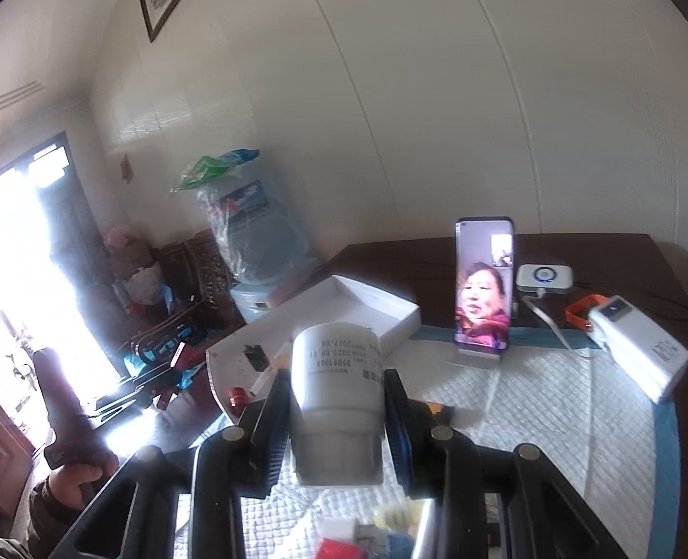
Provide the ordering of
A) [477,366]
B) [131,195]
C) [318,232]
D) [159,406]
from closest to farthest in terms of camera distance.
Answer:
[159,406] < [477,366] < [318,232] < [131,195]

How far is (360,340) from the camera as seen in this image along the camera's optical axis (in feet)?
0.347

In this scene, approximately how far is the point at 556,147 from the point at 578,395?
1.725ft

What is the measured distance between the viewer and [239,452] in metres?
0.066

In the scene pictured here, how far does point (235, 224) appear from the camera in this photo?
84.6 centimetres

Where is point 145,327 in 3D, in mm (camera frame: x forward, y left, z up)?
(1908, 1528, -345)

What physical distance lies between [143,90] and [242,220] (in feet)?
4.229

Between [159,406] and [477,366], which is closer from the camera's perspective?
[159,406]

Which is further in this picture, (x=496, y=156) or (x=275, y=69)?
(x=275, y=69)

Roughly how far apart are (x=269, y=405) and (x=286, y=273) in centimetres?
85.5

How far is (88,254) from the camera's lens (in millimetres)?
2011

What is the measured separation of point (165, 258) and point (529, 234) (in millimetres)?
2115

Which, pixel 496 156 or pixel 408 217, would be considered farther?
pixel 408 217

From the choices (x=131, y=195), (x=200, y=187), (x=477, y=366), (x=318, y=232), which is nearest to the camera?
(x=477, y=366)

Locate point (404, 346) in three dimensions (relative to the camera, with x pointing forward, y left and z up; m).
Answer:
(0.410, -0.086, -0.094)

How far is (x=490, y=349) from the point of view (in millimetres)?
323

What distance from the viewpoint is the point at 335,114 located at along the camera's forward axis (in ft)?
2.441

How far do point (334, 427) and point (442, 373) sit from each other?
0.953ft

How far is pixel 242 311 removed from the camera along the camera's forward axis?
104.8 centimetres

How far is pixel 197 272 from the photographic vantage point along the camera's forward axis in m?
1.549

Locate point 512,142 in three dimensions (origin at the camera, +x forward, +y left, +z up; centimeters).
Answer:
(53.6, -37.4, 31.0)

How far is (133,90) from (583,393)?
226.1 centimetres

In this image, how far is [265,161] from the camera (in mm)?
970
